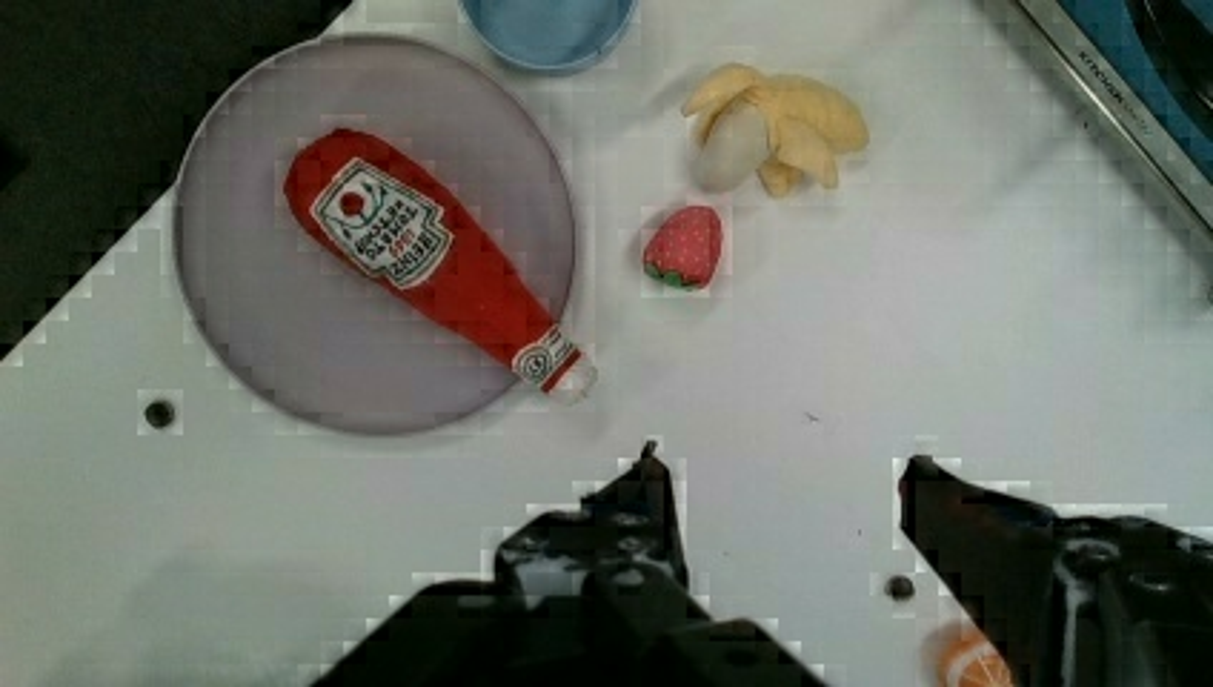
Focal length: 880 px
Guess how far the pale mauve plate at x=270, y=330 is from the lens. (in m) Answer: 0.549 m.
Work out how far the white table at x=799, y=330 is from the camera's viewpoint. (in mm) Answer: 571 mm.
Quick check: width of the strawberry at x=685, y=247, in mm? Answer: 43 mm.
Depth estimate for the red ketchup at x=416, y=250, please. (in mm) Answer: 521 mm.
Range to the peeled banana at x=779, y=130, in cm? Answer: 54.8 cm.
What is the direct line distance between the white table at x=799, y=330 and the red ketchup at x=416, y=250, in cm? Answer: 24.6 cm.
